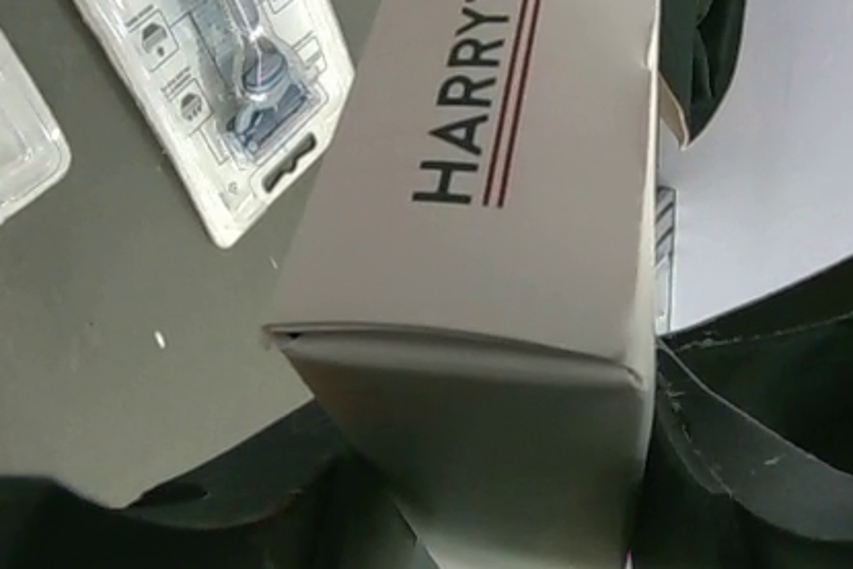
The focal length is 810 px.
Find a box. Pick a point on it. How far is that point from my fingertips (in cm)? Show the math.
Where the fingertips would meet: pixel (519, 341), depth ≈ 14.9 cm
Box: pixel (465, 313), depth ≈ 7.3 cm
Ahead = object depth - fingertip depth = 7.3 - 14.9 = -7.6 cm
Right of the fingertips ≈ -0.5 cm
Down from the fingertips ≈ -1.2 cm
Straight-line distance = √(ahead² + right² + down²) = √((-7.6)² + (-0.5)² + (-1.2)²) = 7.7 cm
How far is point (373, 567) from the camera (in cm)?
9.2
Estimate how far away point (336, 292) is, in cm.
7.5
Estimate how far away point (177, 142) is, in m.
0.29
